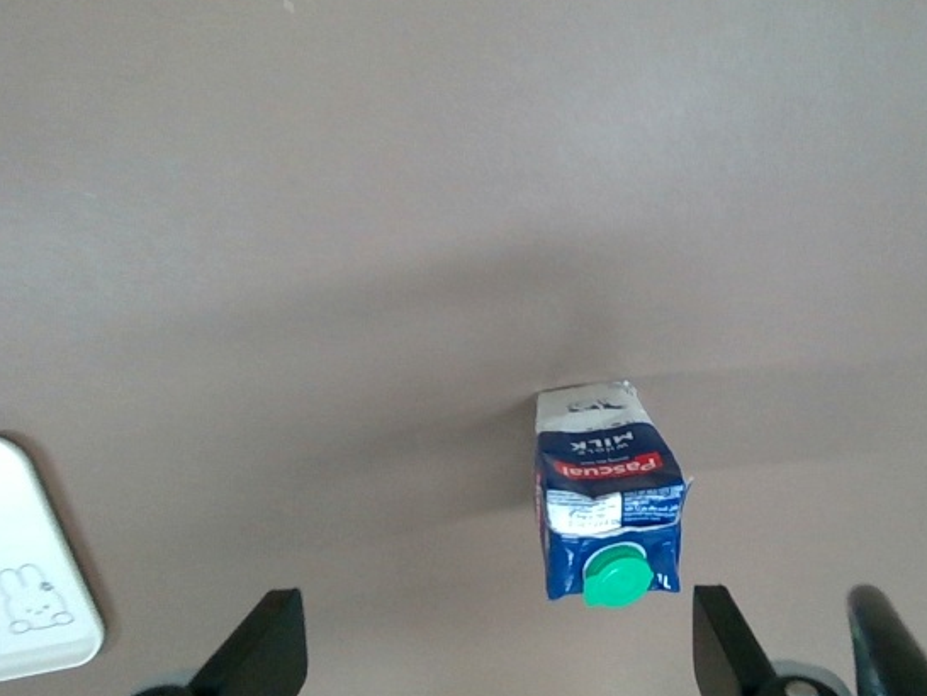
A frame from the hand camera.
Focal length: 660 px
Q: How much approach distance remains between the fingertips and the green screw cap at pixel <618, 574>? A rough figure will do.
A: Estimated 6 in.
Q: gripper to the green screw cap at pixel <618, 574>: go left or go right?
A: Right!
